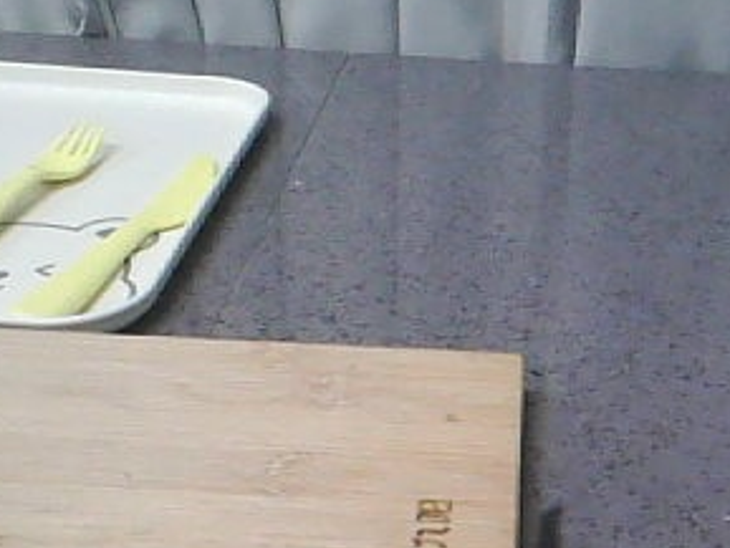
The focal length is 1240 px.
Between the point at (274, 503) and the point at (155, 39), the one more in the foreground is the point at (274, 503).
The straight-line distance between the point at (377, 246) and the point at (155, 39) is 31.3 cm.
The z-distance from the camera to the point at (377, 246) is 54.3 cm.
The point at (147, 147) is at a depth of 63.0 cm.
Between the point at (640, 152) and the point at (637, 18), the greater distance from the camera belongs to the point at (637, 18).
